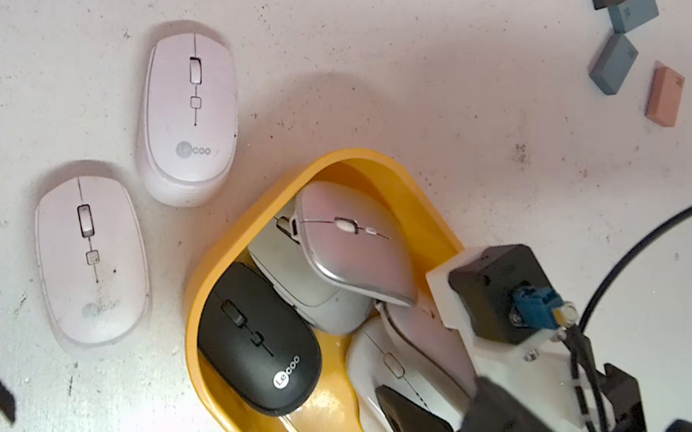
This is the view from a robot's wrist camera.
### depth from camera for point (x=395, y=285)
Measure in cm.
31.6 cm.

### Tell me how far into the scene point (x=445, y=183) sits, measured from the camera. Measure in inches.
16.2 in.

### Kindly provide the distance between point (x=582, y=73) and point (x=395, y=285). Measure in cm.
27.7 cm.

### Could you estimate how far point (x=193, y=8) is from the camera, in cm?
30.0 cm.

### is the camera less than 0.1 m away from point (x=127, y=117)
No.

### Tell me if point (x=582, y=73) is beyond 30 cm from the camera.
Yes.

